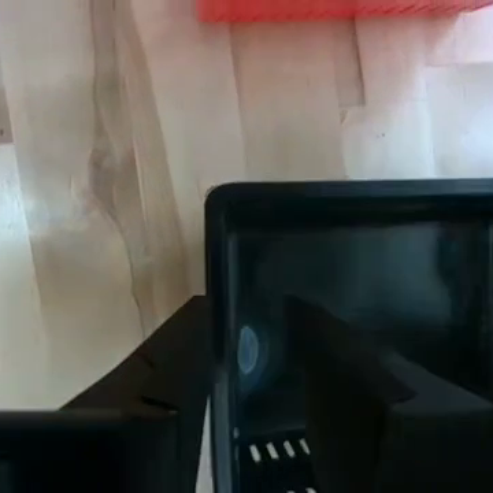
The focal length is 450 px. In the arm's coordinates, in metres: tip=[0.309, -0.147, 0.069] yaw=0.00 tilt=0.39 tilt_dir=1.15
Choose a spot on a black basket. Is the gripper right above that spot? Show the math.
Black basket: at (486, 273)
Going straight down, the gripper lands at: (209, 289)
Offset right in the picture ≈ 0.126 m
Offset up in the picture ≈ 0.007 m
Picture right, in the arm's axes = (cos(yaw), sin(yaw)) = (cos(0.00), sin(0.00)) = (1.000, 0.000)
Picture up, in the arm's axes = (-sin(yaw), cos(yaw)) = (0.000, 1.000)
Move = offset right × picture right + offset up × picture up = 0.126 × (1.000, 0.000) + 0.007 × (0.000, 1.000) = (0.126, 0.007) m
New position = tip + move = (0.309, -0.147) + (0.126, 0.007) = (0.435, -0.140) m
Length of the move = √(0.126² + 0.007²) = 0.126 m
Lined up (within 0.02 m)? 0.126 ≥ 0.02, so no
